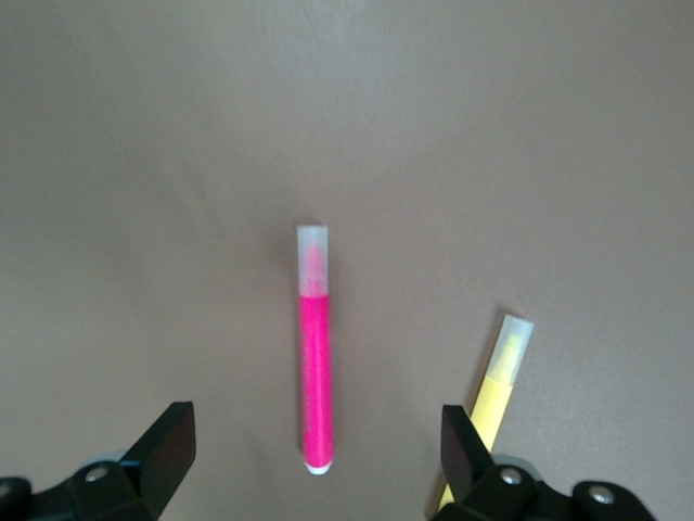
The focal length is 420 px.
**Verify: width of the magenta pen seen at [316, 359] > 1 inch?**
no

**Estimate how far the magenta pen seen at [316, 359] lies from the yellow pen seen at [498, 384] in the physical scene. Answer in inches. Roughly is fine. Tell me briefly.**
It's about 4 inches.

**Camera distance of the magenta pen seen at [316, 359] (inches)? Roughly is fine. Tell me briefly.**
The depth is 8 inches.

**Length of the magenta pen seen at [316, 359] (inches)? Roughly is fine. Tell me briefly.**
close to 5 inches

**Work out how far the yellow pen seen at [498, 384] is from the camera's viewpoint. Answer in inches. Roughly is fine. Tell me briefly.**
Approximately 9 inches.

